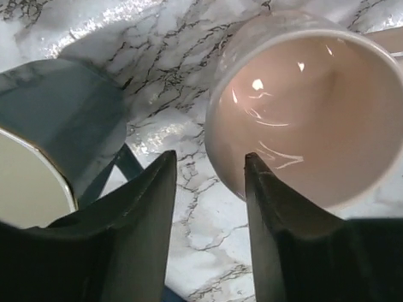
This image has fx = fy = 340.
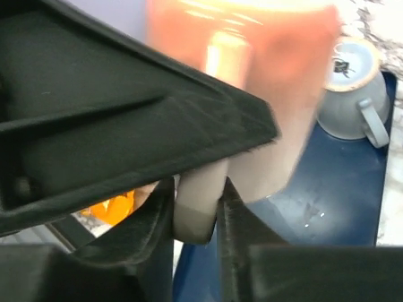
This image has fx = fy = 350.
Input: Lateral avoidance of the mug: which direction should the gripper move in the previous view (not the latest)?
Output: Left.
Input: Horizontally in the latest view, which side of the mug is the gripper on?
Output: Left.
